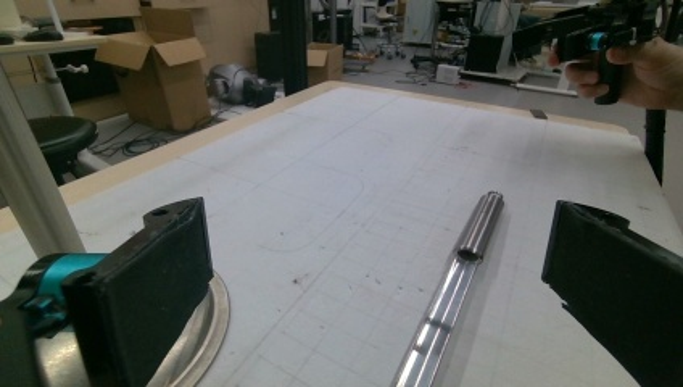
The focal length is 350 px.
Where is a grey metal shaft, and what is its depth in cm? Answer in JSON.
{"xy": [440, 331], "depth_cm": 21.8}
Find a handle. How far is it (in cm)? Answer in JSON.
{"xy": [611, 71], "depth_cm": 39.2}
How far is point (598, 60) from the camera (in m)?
0.397
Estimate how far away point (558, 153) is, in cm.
45.0
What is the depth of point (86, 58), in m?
2.116
